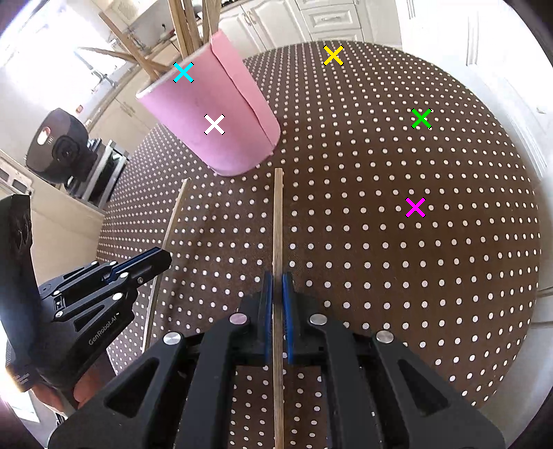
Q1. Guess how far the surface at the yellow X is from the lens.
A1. 208mm.

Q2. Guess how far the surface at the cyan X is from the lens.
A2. Approximately 94mm.

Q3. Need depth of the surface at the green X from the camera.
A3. Depth: 132mm.

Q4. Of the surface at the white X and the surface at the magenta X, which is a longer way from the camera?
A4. It's the surface at the white X.

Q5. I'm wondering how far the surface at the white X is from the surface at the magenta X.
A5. Roughly 147mm in a straight line.

